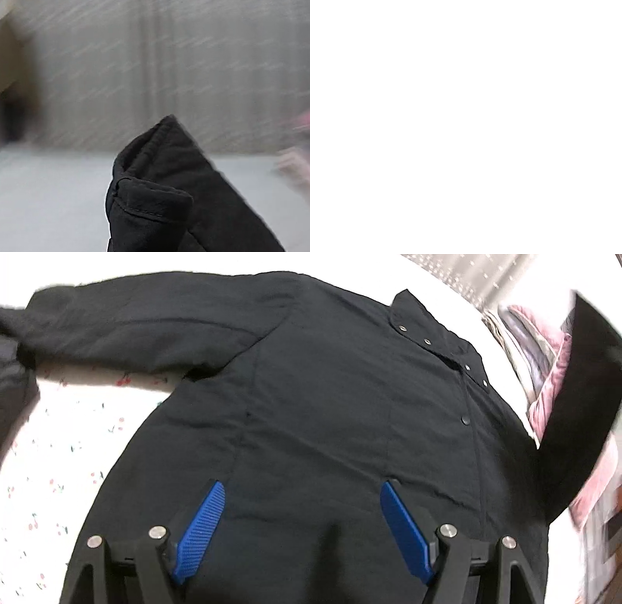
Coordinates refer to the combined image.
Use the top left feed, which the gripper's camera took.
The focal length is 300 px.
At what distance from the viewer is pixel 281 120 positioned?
7.852 feet

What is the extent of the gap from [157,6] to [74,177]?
1.78 meters

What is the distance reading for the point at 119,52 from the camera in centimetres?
253.0

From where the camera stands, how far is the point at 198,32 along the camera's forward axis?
2.41 m

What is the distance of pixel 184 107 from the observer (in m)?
2.53

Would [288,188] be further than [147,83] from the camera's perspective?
No

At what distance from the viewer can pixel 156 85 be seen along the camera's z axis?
2.53 metres

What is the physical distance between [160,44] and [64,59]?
0.89m

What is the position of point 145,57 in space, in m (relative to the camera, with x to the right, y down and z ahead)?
(-0.073, -0.587, 2.503)

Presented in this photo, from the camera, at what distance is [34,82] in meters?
2.59

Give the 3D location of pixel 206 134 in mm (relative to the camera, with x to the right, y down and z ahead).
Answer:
(444, 70, 2538)

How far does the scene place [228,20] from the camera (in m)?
2.36

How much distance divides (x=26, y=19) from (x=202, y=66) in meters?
1.71

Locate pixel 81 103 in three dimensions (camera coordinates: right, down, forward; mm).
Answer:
(-661, -215, 2666)

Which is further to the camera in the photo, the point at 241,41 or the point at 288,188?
the point at 241,41

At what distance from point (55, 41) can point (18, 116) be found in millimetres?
784

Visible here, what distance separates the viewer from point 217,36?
2398 millimetres

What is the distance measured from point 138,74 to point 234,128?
93.0 centimetres

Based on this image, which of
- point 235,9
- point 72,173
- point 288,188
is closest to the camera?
point 288,188

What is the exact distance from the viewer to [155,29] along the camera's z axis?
245.0cm

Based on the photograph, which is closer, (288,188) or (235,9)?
(288,188)

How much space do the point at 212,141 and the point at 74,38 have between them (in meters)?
1.53

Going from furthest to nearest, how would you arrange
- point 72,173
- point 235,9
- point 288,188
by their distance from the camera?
point 235,9 → point 72,173 → point 288,188
